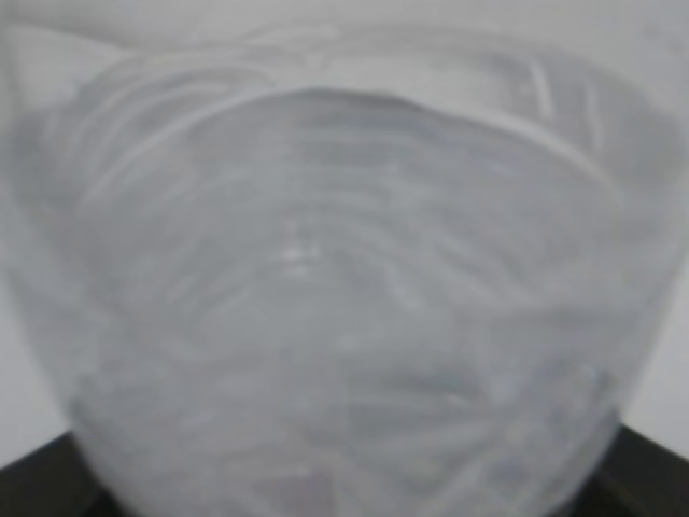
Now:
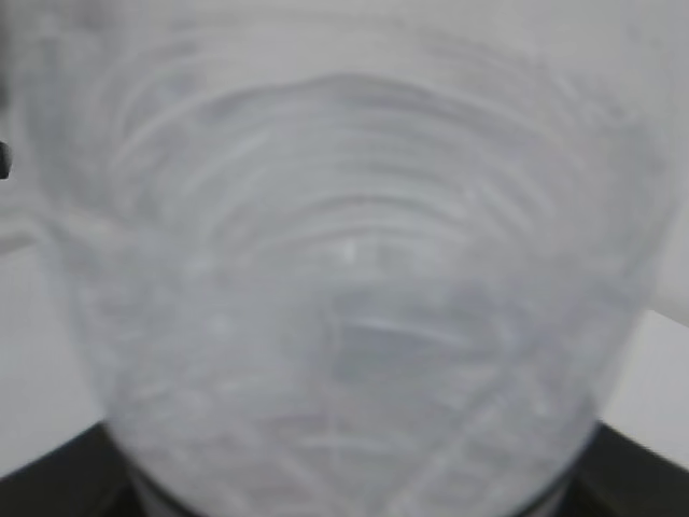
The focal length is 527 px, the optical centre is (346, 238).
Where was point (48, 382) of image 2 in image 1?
out of view
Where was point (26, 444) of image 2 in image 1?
out of view
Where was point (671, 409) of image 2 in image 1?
[657, 228]
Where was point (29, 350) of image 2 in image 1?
out of view
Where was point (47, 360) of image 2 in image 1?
out of view
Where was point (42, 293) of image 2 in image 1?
out of view
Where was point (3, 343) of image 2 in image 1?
out of view
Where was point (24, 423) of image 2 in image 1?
out of view
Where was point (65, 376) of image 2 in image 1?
out of view
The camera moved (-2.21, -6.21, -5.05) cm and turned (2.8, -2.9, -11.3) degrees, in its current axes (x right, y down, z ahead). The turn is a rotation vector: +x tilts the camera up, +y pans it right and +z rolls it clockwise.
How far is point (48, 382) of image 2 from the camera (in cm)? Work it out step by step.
Same point in image 1: out of view, so can't triangulate
Depth by eye ≈ 30.1 cm
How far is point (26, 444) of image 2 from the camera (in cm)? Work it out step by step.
Same point in image 1: out of view, so can't triangulate
Depth by eye ≈ 26.8 cm
